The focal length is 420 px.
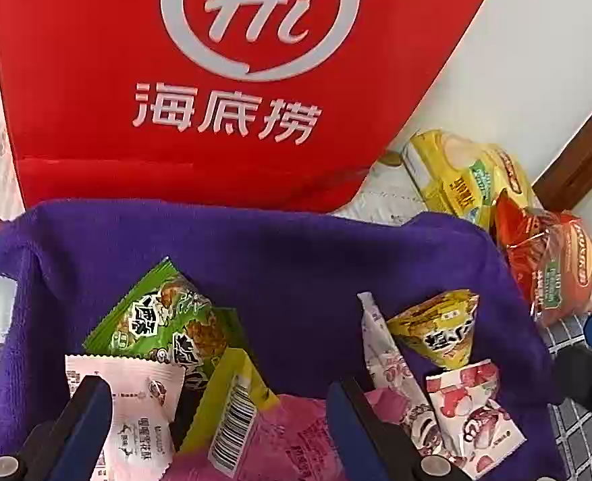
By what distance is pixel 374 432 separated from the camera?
0.088 m

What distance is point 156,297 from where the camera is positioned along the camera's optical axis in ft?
0.604

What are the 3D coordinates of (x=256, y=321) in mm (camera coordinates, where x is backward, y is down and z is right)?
(-231, 46, -22)

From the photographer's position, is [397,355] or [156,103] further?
[397,355]

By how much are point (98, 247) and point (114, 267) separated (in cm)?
1.4

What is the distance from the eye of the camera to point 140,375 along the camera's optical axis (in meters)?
0.159

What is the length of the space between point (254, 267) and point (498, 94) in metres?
0.364

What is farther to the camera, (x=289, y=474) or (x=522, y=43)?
(x=522, y=43)

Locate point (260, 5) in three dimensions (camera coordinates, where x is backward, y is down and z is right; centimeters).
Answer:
(-15.2, -9.8, -1.0)

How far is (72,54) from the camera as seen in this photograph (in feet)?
0.481

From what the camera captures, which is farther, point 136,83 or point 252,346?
point 252,346

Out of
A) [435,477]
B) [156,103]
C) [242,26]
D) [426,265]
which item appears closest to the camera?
[435,477]

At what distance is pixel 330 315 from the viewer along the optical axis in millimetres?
253

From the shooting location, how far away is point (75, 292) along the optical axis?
0.190 metres

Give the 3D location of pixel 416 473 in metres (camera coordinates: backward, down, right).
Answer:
(-0.074, 0.047, 0.027)

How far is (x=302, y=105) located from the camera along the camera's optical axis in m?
0.205

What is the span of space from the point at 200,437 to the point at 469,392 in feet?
0.607

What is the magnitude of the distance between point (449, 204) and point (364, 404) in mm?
286

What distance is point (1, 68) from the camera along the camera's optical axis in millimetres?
137

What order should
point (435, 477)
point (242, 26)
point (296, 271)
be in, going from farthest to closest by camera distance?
point (296, 271), point (242, 26), point (435, 477)

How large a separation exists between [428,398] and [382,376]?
0.053 metres

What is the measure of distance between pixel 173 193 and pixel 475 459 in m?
0.253

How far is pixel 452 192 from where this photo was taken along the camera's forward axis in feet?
1.161
